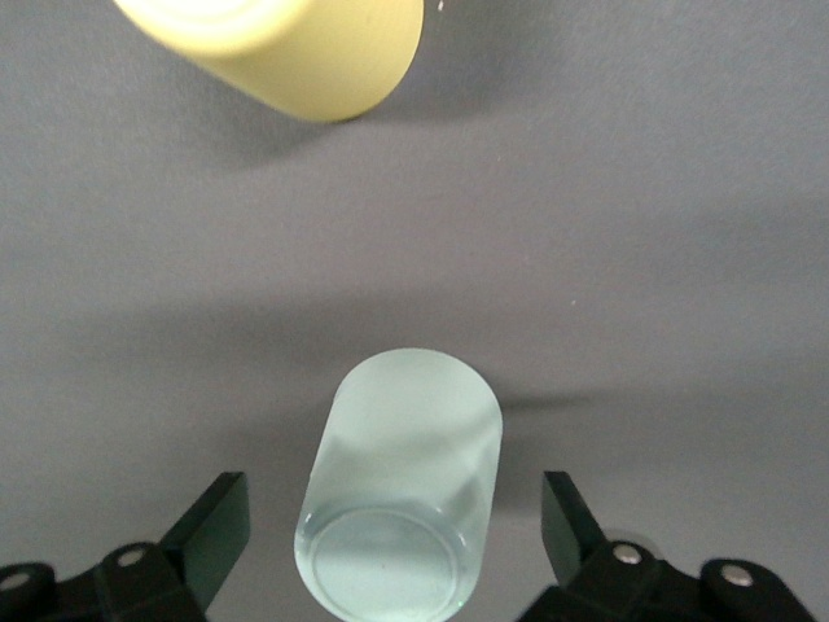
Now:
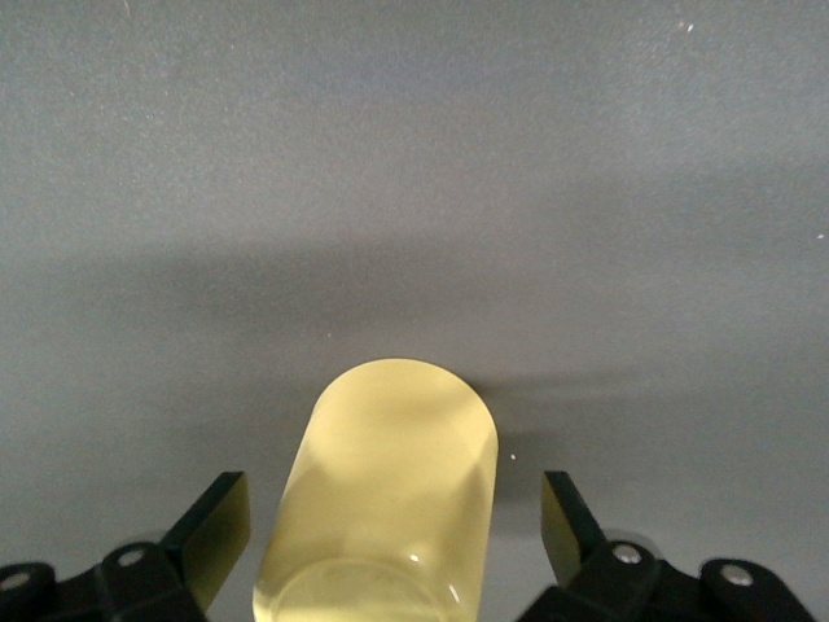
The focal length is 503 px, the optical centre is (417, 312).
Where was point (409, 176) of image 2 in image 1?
out of view
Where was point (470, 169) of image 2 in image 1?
out of view
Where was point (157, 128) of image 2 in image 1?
out of view
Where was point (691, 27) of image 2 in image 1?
out of view
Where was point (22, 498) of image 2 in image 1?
out of view
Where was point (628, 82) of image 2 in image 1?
out of view
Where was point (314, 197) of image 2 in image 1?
out of view
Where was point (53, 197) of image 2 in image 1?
out of view
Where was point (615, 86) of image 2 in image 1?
out of view
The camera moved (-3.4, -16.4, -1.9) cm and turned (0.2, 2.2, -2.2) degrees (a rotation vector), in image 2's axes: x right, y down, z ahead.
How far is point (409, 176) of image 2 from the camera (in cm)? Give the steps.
Match in image 1: out of view, so can't triangulate
Depth by eye: about 16.3 cm
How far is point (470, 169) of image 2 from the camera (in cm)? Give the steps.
Match in image 1: out of view, so can't triangulate
Depth by eye: about 16.2 cm
